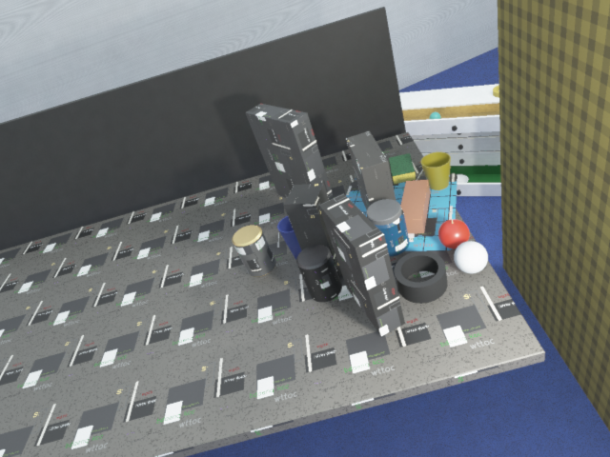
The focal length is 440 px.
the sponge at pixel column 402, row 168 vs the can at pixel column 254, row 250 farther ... The sponge.
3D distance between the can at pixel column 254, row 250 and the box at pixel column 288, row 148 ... 28.8 cm.
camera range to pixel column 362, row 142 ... 106.2 cm.
